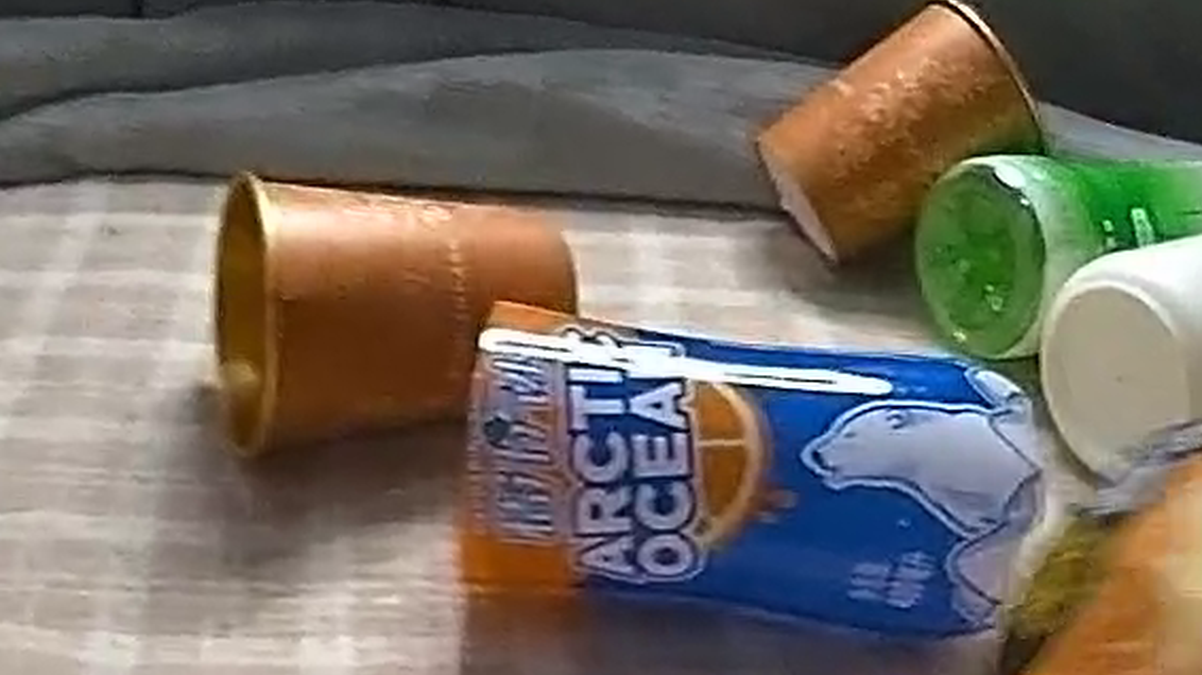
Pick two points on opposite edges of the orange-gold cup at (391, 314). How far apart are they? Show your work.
Actual span ≈ 5.7 cm
Endpoints: (378, 430), (406, 198)
Span in pixels = sqrt((406 - 378)^2 + (430 - 198)^2) = 234 px
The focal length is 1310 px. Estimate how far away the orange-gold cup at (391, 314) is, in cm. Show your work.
Distance from the camera = focal length * actual span / span in pixels = 1310 * 5.7 / 234 = 31.9 cm
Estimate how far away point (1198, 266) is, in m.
0.357
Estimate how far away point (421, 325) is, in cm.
30.5
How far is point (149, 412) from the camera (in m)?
0.328
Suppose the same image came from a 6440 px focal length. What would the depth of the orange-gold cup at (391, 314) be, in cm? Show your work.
Distance from the camera = focal length * actual span / span in pixels = 6440 * 5.7 / 234 = 156.9 cm
